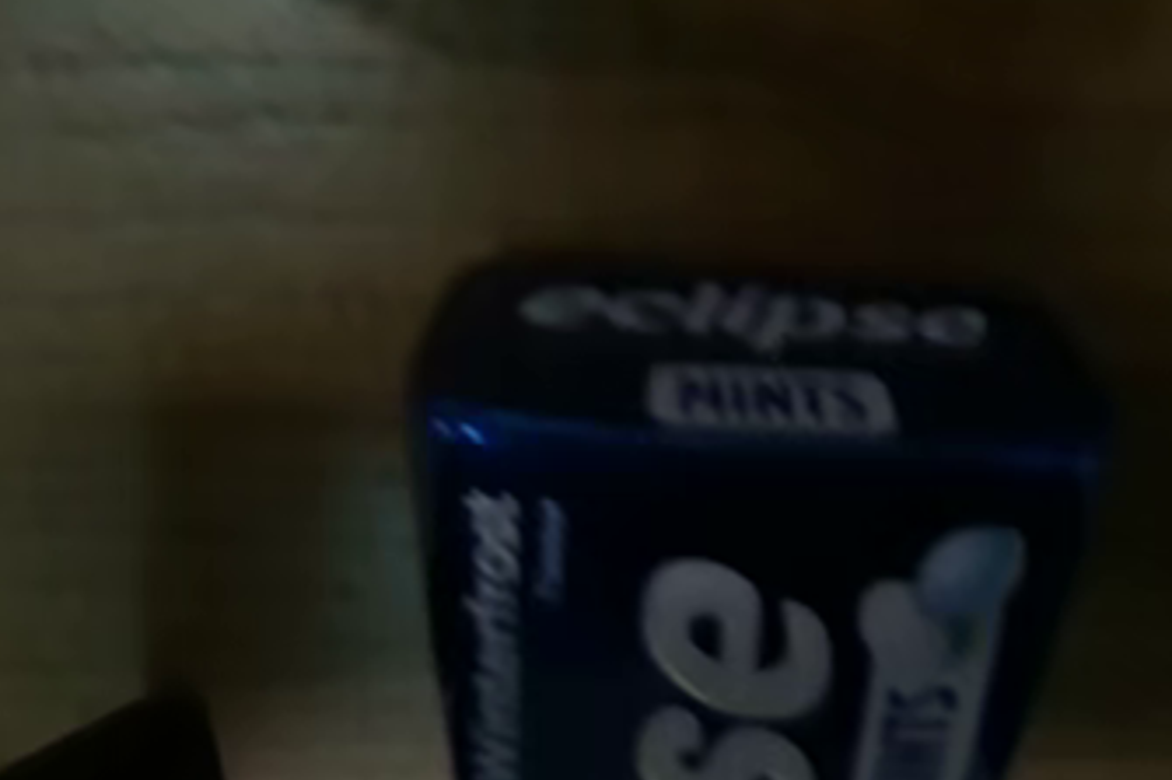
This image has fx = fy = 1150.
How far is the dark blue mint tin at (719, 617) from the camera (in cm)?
6.6
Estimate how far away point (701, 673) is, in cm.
6.7
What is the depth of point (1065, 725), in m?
0.10
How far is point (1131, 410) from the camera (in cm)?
8.8
